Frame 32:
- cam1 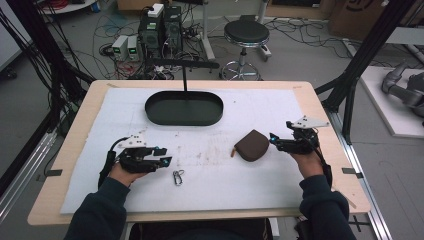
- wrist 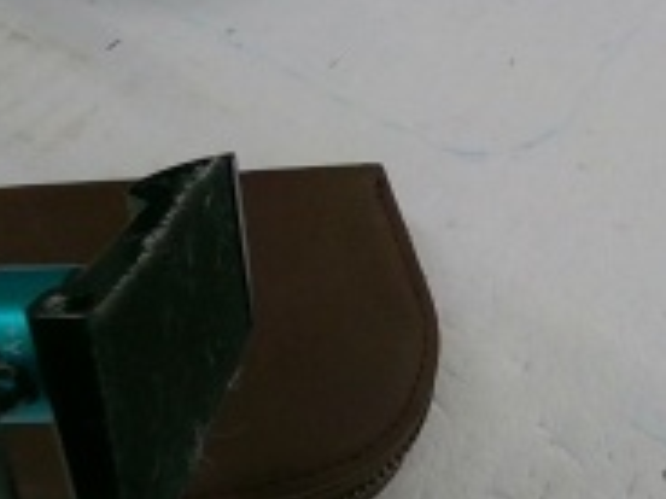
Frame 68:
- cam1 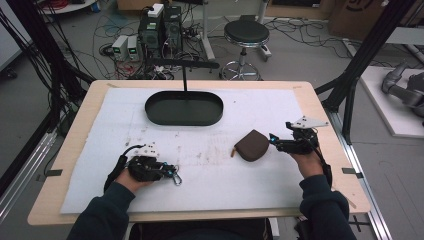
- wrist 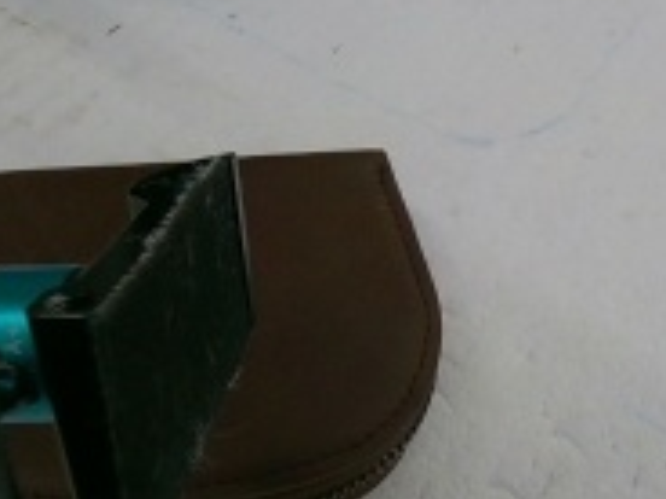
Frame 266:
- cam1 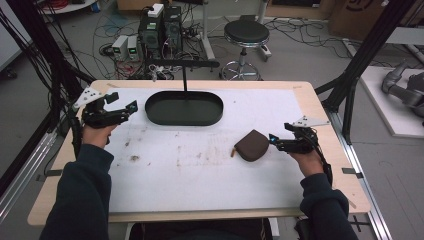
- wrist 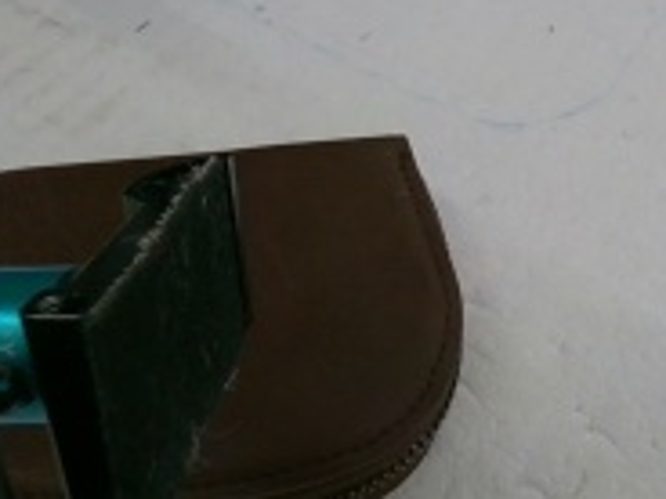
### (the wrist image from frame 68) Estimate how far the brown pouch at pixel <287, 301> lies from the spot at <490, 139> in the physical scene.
9.7 cm

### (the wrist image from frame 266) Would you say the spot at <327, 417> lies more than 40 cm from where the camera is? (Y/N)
N

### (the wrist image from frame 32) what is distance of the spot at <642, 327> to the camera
19.6 cm

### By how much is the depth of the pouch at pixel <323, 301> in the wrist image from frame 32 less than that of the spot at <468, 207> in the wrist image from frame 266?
3.4 cm

